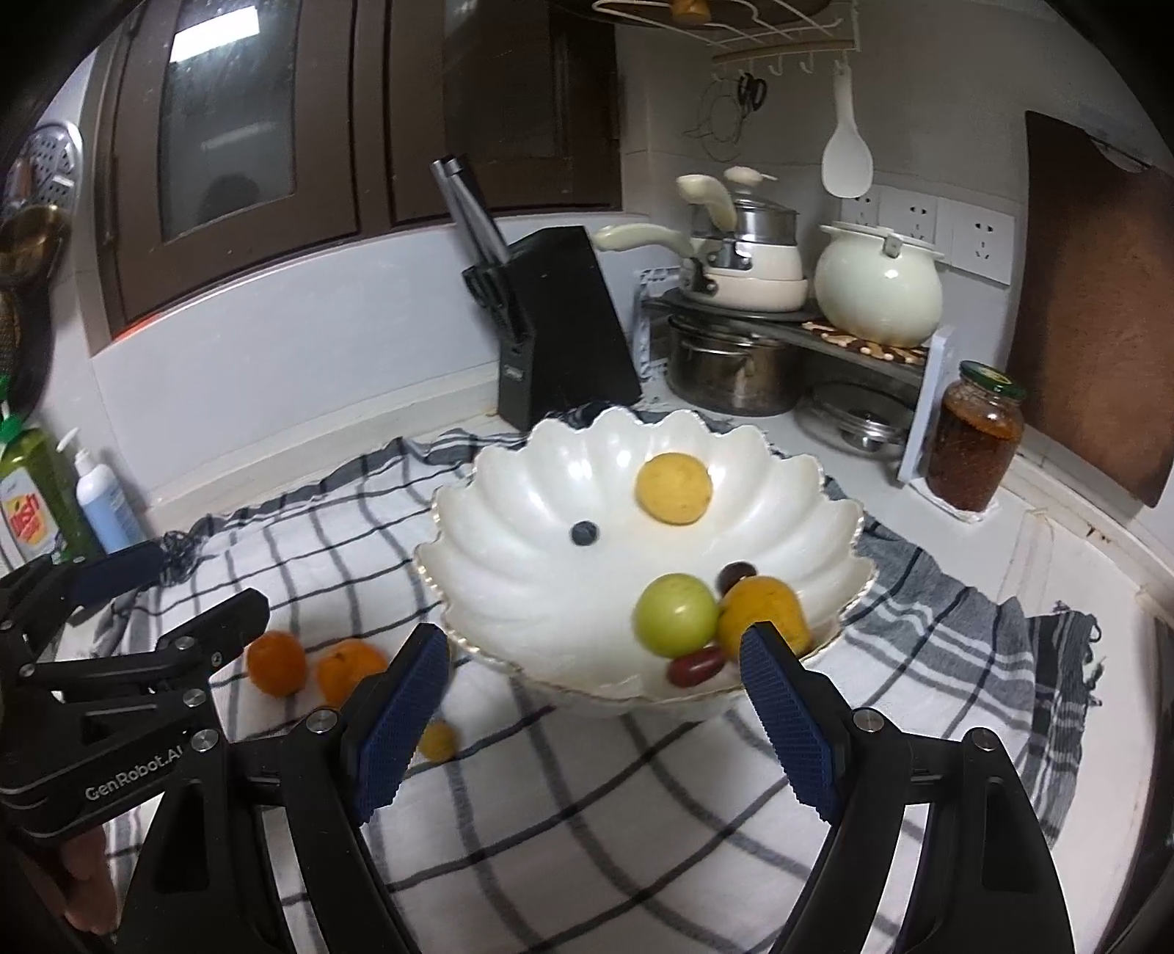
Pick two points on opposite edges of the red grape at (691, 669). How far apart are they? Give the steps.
True span ≈ 3.3 cm
Edge pixels: (668, 680), (724, 656)
Span in pixels = √((724 − 668)² + (680 − 656)²) = 61 px
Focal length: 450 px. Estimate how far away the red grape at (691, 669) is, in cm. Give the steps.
Depth = focal length × true span / span in pixels = 450 × 3.3 / 61 = 24.3 cm
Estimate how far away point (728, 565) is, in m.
0.29
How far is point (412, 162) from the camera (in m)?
0.42
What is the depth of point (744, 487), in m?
0.36
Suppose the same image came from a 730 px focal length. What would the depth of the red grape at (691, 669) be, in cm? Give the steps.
Depth = focal length × true span / span in pixels = 730 × 3.3 / 61 = 39.5 cm
